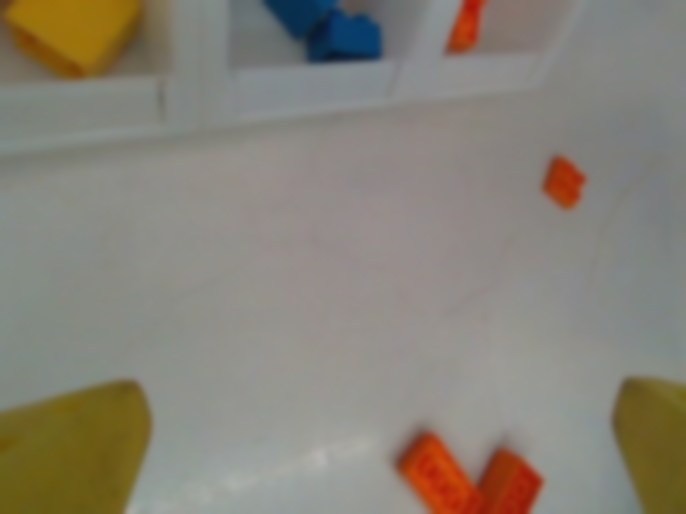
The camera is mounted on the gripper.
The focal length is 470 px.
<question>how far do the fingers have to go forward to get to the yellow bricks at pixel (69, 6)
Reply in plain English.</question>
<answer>Something like 132 mm.</answer>
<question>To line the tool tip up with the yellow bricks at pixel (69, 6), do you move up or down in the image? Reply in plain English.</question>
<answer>Move up in the image.</answer>
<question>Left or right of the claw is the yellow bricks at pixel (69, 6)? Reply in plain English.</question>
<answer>The yellow bricks at pixel (69, 6)? left.</answer>
